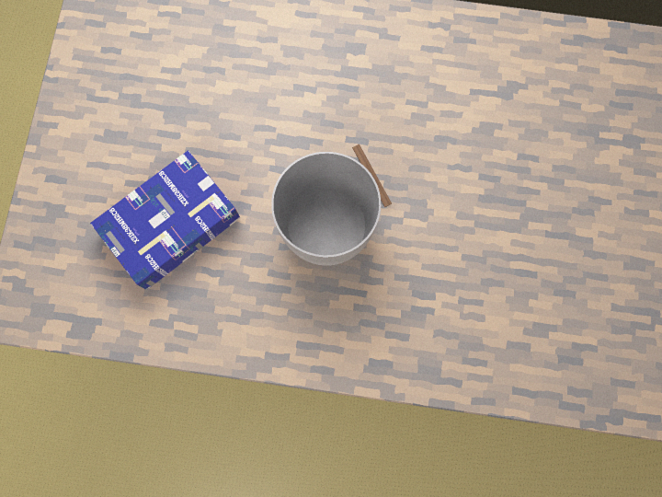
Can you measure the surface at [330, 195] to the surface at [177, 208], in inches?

8 inches

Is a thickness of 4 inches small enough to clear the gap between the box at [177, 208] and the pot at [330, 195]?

No

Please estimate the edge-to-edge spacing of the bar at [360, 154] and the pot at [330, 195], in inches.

1 inch

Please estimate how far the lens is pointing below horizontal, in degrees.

78 deg

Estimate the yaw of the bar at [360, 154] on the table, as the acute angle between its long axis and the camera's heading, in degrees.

27 deg

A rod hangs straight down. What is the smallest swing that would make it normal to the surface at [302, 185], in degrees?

81 deg

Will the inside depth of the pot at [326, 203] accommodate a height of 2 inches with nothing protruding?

Yes

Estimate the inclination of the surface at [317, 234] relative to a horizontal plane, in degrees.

0 deg

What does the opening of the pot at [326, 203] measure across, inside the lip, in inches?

5 inches

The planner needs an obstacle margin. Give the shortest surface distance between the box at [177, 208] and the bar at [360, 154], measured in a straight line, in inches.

7 inches

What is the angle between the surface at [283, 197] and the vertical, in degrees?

6 deg

